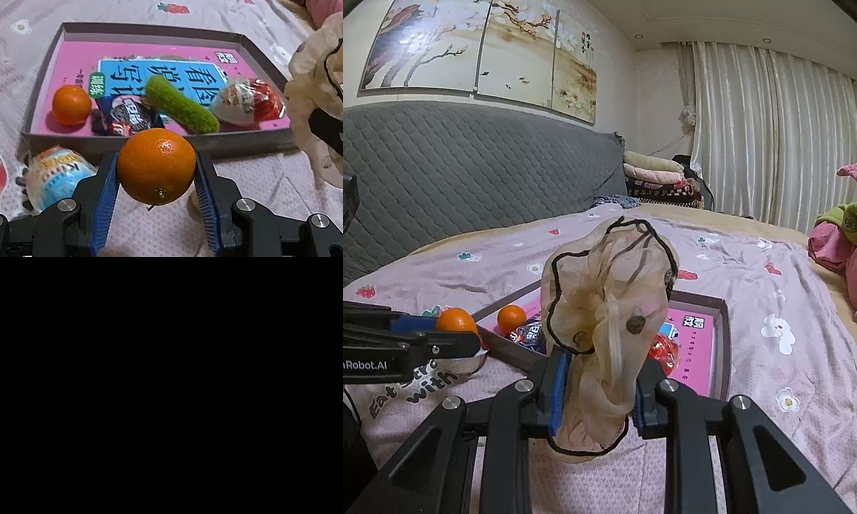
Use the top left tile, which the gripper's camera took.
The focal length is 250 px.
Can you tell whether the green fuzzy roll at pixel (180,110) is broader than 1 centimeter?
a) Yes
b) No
a
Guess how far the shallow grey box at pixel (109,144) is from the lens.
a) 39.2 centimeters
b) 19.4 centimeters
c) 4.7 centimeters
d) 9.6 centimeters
b
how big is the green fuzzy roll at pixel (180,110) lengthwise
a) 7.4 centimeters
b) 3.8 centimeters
a
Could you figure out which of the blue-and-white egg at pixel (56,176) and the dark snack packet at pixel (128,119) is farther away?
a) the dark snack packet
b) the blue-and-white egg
a
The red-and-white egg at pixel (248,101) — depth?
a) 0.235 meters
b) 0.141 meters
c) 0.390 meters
a
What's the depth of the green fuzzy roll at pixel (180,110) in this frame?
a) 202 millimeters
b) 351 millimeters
a
